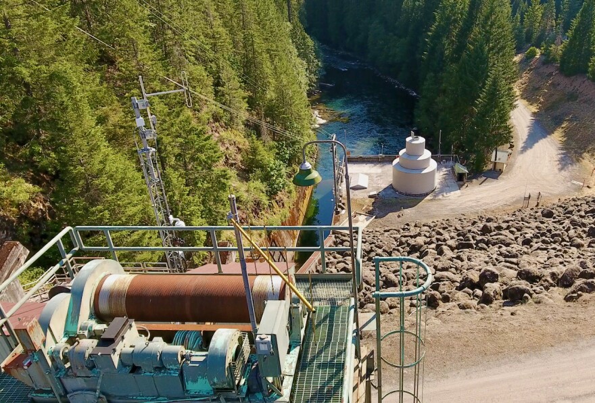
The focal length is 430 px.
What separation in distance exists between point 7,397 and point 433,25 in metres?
68.5

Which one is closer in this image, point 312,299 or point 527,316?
point 312,299

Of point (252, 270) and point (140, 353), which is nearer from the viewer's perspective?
point (140, 353)

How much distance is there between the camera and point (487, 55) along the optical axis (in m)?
46.5

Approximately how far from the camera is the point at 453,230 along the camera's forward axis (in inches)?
1201

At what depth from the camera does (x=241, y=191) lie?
34750mm

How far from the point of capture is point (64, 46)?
2356 centimetres

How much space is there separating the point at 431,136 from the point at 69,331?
5444cm

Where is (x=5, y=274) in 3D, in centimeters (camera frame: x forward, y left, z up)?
(1241, 843, -212)

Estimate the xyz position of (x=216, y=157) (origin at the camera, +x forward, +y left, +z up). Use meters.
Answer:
(29.31, 5.56, 3.02)

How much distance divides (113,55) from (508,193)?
34.7m

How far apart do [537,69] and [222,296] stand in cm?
7488

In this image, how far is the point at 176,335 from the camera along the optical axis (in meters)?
8.65

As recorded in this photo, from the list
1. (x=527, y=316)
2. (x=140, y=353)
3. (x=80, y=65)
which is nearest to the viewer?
(x=140, y=353)

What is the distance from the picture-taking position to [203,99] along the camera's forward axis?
38.8m

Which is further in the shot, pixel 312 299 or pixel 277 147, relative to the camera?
pixel 277 147

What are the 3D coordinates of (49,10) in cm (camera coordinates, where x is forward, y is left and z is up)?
(2431, 1403, 1082)

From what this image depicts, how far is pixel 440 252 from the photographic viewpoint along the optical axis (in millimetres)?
25984

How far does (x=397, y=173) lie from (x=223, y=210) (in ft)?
58.3

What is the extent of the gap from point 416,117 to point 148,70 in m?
40.5

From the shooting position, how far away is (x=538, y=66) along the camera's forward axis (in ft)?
226

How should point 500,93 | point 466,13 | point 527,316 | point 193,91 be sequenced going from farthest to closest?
point 466,13
point 500,93
point 193,91
point 527,316

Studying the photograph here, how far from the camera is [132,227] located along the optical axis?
1131 centimetres
